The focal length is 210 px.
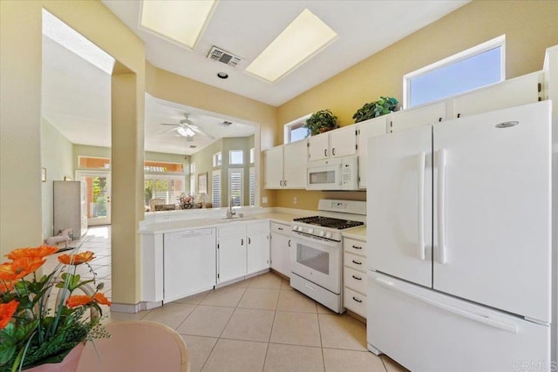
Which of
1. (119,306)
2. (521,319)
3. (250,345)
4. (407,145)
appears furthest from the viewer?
(119,306)

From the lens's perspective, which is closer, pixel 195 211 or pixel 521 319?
pixel 521 319

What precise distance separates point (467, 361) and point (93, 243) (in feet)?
22.6

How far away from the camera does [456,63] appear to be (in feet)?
6.81

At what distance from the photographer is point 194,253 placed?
266 cm

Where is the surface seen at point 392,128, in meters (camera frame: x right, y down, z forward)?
(1.17, -0.59, 2.13)

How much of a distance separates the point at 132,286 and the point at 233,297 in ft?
3.78

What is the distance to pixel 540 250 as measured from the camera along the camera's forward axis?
1058 millimetres

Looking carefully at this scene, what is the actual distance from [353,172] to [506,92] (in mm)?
1320

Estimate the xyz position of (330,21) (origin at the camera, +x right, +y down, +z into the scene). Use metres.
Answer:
(0.53, -1.70, 2.14)

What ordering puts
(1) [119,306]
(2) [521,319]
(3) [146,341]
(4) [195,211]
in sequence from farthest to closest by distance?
(4) [195,211]
(1) [119,306]
(2) [521,319]
(3) [146,341]

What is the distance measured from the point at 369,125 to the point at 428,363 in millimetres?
2125

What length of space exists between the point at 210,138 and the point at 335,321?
559cm

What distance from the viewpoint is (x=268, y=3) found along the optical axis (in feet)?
6.32

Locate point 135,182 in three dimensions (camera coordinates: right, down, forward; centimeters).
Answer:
(-163, -4, 236)

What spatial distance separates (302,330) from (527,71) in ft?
9.68

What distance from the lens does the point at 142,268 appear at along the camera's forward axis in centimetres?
241

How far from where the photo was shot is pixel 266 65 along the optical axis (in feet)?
10.1

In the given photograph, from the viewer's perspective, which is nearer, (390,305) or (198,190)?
(390,305)

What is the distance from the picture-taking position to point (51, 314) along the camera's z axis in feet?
2.11

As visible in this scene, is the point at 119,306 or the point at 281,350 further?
the point at 119,306

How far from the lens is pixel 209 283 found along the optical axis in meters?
2.77

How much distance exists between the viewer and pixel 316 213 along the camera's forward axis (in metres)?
3.38
